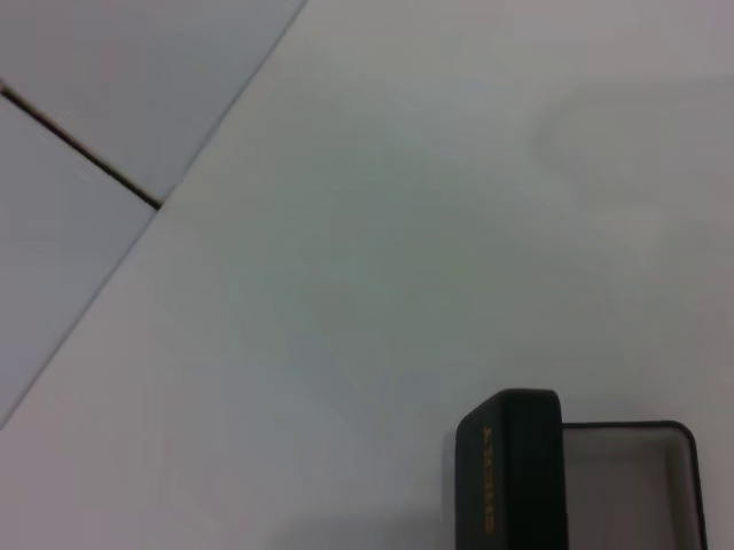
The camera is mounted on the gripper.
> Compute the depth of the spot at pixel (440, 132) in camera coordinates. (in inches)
approx. 13.3 inches
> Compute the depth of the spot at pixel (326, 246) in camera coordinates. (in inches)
approx. 13.2 inches
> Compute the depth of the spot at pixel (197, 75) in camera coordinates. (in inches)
approx. 14.1 inches
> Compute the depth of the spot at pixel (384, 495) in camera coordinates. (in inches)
approx. 11.4 inches
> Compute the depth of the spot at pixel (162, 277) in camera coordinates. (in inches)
approx. 14.2 inches
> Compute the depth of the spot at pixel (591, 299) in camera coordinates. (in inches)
approx. 11.2 inches
